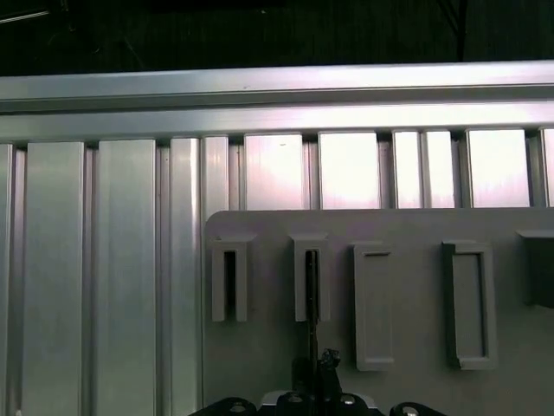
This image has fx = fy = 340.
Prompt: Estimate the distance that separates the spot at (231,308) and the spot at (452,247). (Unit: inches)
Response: 4.4

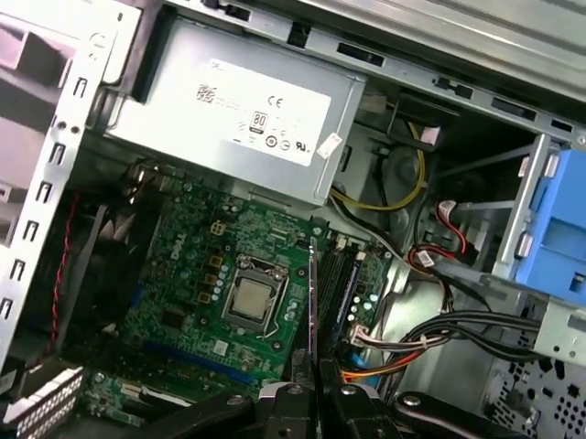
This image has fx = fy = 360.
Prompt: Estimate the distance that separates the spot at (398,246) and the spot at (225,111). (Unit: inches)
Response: 9.0

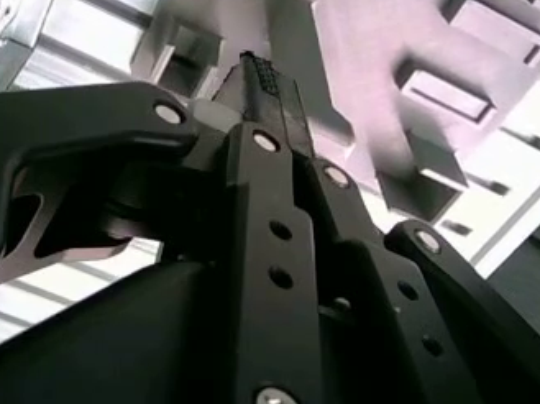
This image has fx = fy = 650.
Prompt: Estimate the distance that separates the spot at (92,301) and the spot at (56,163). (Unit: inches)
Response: 1.0

